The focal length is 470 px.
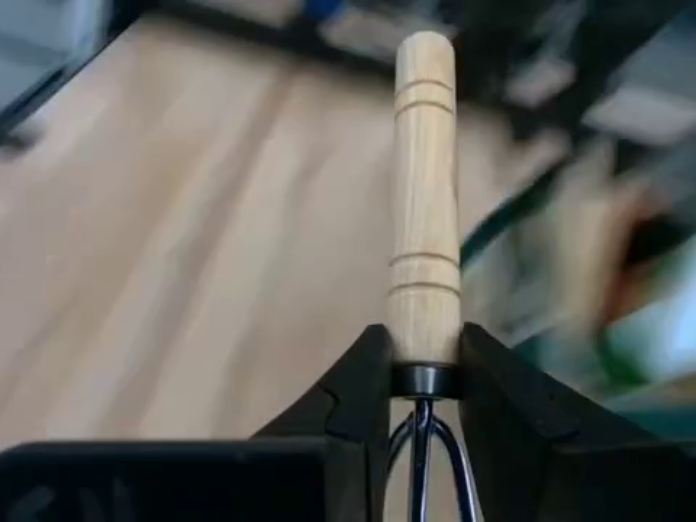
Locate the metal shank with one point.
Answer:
(421, 450)

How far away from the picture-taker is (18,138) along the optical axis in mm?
360

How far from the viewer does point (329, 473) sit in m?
0.04

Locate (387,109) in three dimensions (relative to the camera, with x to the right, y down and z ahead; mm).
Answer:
(40, -149, 461)

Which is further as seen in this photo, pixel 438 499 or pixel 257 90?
pixel 257 90

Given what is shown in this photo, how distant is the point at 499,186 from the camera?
0.42 metres

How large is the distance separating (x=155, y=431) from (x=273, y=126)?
0.880 feet

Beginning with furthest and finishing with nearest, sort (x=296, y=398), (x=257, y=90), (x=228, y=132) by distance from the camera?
(x=257, y=90), (x=228, y=132), (x=296, y=398)

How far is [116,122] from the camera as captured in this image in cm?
38.8

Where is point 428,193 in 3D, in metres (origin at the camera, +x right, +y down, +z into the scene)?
(0.020, -0.016, 0.114)

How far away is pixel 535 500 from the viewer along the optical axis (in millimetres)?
61

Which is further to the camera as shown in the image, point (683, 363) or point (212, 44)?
point (212, 44)

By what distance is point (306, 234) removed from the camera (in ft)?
1.14

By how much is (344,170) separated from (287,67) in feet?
0.51

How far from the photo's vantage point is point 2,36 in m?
0.43

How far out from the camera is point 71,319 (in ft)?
0.92

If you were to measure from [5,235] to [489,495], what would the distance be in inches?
13.25

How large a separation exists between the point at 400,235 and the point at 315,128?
0.34m
